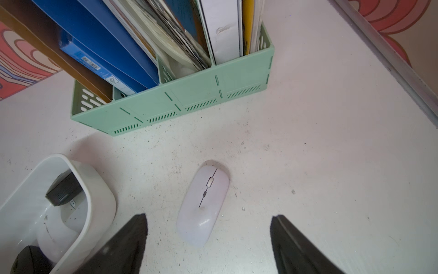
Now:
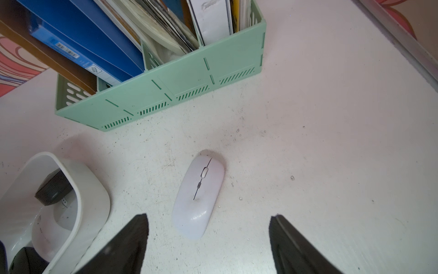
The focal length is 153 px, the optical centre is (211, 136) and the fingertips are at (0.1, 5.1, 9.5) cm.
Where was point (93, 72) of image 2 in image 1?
[111, 82]
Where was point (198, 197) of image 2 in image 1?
[203, 205]
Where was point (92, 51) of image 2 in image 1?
[112, 64]
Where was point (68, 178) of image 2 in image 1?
[79, 181]
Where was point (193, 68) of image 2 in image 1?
[204, 84]
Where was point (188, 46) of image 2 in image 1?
[200, 63]
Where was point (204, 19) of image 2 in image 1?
[217, 41]
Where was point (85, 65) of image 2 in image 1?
[104, 76]
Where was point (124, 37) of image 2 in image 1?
[142, 52]
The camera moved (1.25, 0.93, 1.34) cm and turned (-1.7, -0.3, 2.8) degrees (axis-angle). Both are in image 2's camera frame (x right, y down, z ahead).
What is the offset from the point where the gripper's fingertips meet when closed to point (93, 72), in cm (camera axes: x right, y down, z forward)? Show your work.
In image 1: (111, 82)
Lens distortion: small
With the camera's turn undone = (111, 82) rotated by (1.7, 0.3, -2.8) degrees = (108, 82)
Parallax in x = 108 - 93 = 15 px
Pixels from centre = 108 - 211 = -103 px
Depth = (focal length · move right - pixels from centre · move ahead) / parallax = (153 · 1.25 - (-103) · 1.34) / 15 = (191.25 - (-138.02)) / 15 = 329.27 / 15 = 22.0 cm
Right of the camera ≈ -17.0 cm
Down from the camera ≈ -8.6 cm
From the fingertips = (right, down, depth) - fingertips = (-17.0, -8.6, 22.0) - (0.1, 5.1, 9.5) = (-17.1, -13.7, 12.5) cm
Would closing now pinch that exact spot? no
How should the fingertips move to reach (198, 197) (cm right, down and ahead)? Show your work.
In image 1: (203, 205)
Lens distortion: small
With the camera's turn undone = (203, 205) rotated by (1.7, 0.3, -2.8) degrees = (207, 200)
Parallax in x = 207 - 198 = 9 px, too small to triangulate
Depth ≈ 21.7 cm
Right of the camera ≈ -1.8 cm
Down from the camera ≈ 7.9 cm
From the fingertips = (right, down, depth) - fingertips = (-1.8, 7.9, 21.7) - (0.1, 5.1, 9.5) = (-1.9, 2.8, 12.2) cm
Would closing now pinch that exact spot? no
